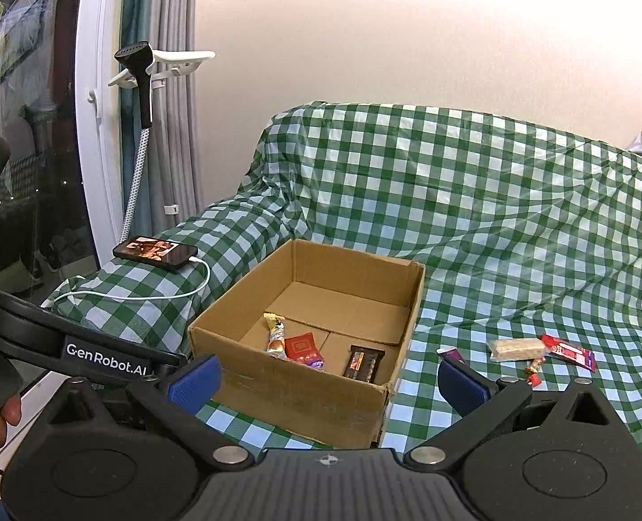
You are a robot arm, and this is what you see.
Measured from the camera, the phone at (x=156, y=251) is 53.7 cm away.
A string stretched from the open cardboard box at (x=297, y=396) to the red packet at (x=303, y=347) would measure 14.3 cm.
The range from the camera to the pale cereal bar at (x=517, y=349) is 52.3 cm.
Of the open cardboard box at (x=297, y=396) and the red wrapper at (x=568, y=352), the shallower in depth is the open cardboard box.
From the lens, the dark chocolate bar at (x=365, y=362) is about 48.7 cm away.
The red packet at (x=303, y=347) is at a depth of 52.3 cm.
